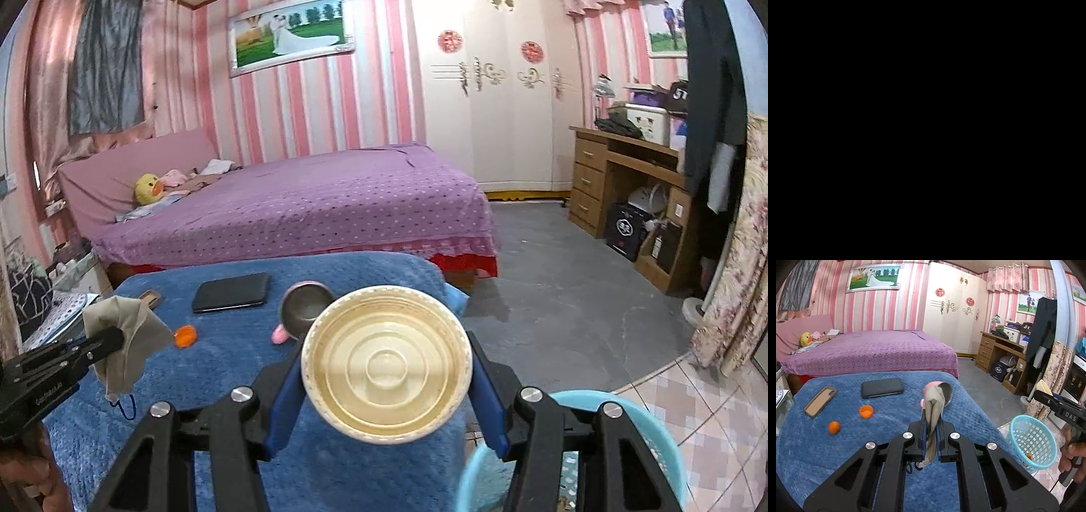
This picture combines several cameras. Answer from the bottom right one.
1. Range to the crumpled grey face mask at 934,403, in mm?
96 millimeters
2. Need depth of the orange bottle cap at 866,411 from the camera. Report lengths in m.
0.303 meters
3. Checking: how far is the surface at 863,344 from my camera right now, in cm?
103.3 centimeters
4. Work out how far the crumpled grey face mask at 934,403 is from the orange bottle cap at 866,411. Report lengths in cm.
28.8 centimeters
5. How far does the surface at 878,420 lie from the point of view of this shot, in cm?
28.9 centimeters
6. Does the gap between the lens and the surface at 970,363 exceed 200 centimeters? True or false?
True
